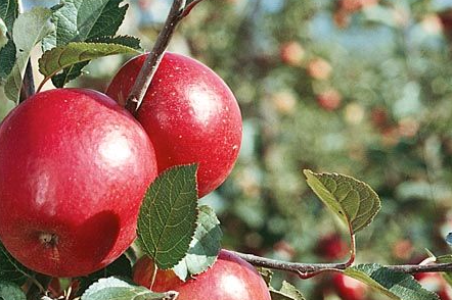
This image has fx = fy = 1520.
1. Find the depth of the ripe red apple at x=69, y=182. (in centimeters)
I'd estimate 60.9 cm.
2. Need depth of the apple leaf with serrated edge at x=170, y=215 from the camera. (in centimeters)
About 61.0 cm.
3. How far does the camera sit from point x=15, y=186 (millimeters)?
Roughly 613 mm.
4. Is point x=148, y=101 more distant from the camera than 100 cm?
no
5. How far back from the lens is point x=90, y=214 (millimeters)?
Maybe 614 mm.
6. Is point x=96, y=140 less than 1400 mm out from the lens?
yes
